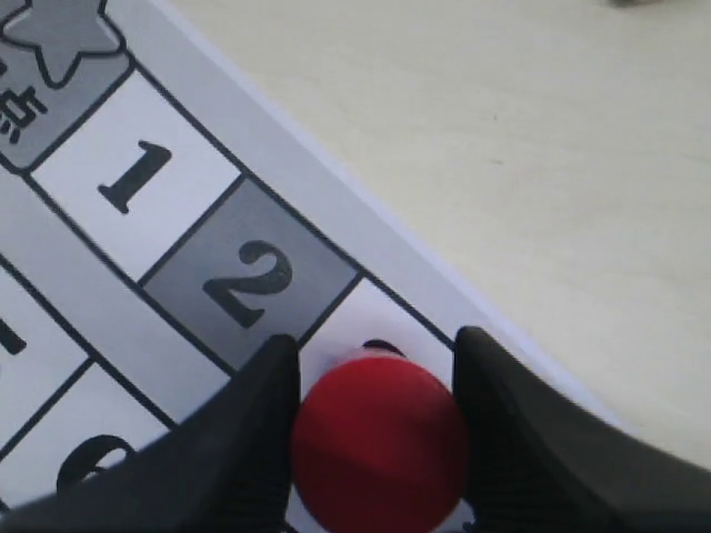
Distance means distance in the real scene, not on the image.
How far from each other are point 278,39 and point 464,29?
0.058m

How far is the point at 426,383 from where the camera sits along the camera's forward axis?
0.105 metres

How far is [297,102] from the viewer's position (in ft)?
0.548

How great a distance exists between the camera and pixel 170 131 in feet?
0.542

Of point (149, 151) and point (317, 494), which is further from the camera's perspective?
point (149, 151)

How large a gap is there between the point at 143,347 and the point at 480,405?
0.331 feet

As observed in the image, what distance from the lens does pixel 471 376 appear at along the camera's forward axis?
0.102 metres

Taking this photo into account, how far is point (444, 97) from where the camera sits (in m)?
0.168

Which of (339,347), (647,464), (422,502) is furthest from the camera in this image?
(339,347)

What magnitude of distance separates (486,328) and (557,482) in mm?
98

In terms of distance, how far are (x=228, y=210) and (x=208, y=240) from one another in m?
0.011

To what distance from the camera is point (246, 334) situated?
157mm

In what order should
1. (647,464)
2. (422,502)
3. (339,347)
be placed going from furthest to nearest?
(339,347) → (422,502) → (647,464)

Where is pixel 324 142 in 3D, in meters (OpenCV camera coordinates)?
(-0.009, -0.031, 0.165)

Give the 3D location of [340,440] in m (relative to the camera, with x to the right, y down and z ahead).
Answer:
(-0.003, 0.036, 0.102)

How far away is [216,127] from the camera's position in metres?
0.166

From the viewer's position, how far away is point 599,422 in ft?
0.255

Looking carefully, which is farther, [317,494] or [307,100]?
[307,100]

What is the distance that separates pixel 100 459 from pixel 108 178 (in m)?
0.079

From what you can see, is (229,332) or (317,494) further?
(229,332)

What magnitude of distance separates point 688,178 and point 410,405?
0.120 metres

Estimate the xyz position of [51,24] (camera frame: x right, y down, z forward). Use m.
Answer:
(-0.093, -0.067, 0.170)

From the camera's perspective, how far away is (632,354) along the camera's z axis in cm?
15.8
